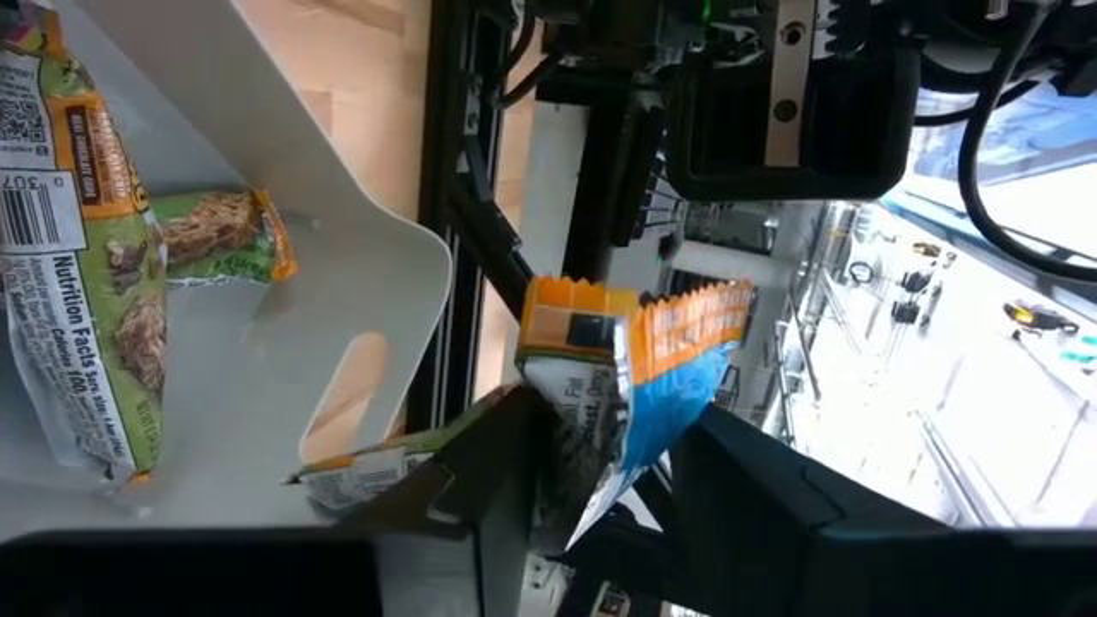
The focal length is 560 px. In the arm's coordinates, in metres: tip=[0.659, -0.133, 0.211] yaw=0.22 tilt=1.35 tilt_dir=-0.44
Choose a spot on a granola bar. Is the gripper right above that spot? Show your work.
Granola bar: pixel (635, 386)
Spot straight below the gripper: (52, 263)
Error right in the picture ~ -0.007 m (measured parallel to the ground, though from here the point appears right of the landing spot)
Error up in the picture ~ 0.027 m (measured parallel to the ground, though from here the point appears below the landing spot)
Picture right, in the arm's axes = (cos(yaw), sin(yaw)) = (cos(0.22), sin(0.22)) = (0.976, 0.218)
Picture up, in the arm's axes = (-sin(yaw), cos(yaw)) = (-0.218, 0.976)
Move = error right * picture right + error up * picture up = -0.007 * (0.976, 0.218) + 0.027 * (-0.218, 0.976) = (-0.013, 0.025) m
New position = tip + move = (0.659, -0.133) + (-0.013, 0.025) = (0.646, -0.108) m
Length of the move = sqrt((-0.013)**2 + 0.025**2) = 0.028 m
Lined up (within 0.02 m)? 0.028 >= 0.02, so no
